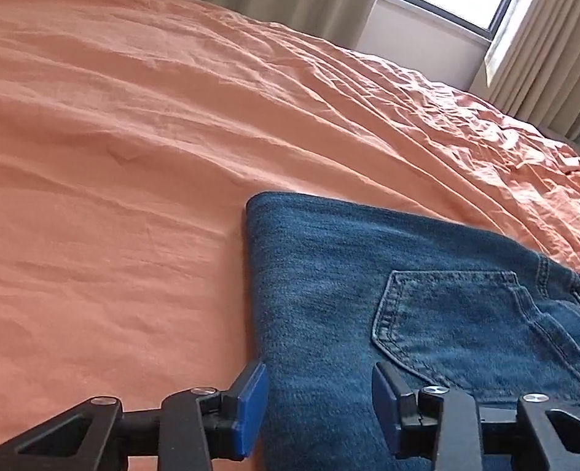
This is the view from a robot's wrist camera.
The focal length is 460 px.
The depth of the surface at (x=57, y=86) is 390 millimeters.
The camera's distance to the surface at (x=158, y=174) comes out to 339 millimeters.
The vector from the surface at (x=400, y=45) to the surface at (x=57, y=86) has a length of 1611 millimeters.
In this image, the depth of the surface at (x=400, y=45) is roughly 1719 millimeters.
The camera sees the surface at (x=52, y=391) at a depth of 174 millimeters.
The front-to-back separation from the surface at (x=327, y=342) back to the surface at (x=265, y=36) is 564 millimeters.
The surface at (x=450, y=0) lies at roughly 1734 millimeters from the camera.
A string stretched from the surface at (x=158, y=174) to the surface at (x=265, y=36) would measure 548 millimeters.
